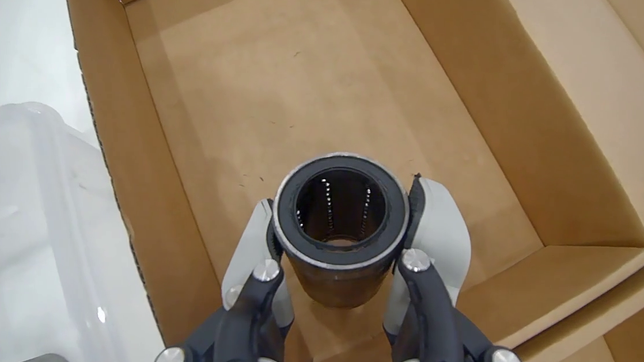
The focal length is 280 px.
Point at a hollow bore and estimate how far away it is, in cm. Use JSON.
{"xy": [337, 282], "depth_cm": 10.5}
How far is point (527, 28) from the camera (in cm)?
13.2
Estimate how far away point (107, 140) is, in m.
0.126
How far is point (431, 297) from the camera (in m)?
0.078
